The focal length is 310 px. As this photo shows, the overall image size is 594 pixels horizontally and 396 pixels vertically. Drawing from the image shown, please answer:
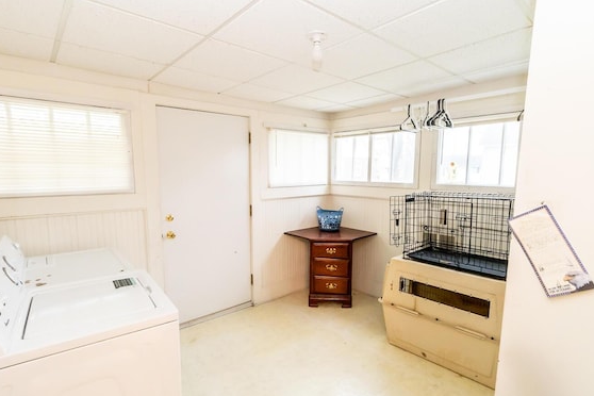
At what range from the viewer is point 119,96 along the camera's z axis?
2473mm

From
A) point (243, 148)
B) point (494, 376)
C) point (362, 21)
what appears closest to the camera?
point (362, 21)

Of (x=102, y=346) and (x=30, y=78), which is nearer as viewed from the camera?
(x=102, y=346)

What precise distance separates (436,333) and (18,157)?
3.20m

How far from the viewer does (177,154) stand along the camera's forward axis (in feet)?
9.27

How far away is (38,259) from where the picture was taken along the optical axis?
6.79 ft

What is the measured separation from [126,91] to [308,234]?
2.20m

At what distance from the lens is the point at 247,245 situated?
3386 mm

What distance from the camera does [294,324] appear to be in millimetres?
3037

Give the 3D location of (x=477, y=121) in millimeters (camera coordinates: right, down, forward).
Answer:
(1553, -651, 2708)

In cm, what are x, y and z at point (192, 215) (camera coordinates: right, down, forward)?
(-98, 17, 296)

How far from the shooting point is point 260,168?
3399 mm

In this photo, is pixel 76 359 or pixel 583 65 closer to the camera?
pixel 583 65

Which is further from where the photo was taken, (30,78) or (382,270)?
(382,270)

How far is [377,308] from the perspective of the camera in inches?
132

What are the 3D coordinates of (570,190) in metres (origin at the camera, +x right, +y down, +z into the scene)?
(0.58, -0.02, 0.66)

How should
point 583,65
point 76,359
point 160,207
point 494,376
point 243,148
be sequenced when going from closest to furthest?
point 583,65
point 76,359
point 494,376
point 160,207
point 243,148

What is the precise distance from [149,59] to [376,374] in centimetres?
270

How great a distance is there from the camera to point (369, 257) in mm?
3669

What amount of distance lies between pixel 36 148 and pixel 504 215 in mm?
3536

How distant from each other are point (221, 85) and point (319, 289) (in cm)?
226

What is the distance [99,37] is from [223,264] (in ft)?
7.04

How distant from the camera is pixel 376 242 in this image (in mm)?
3581
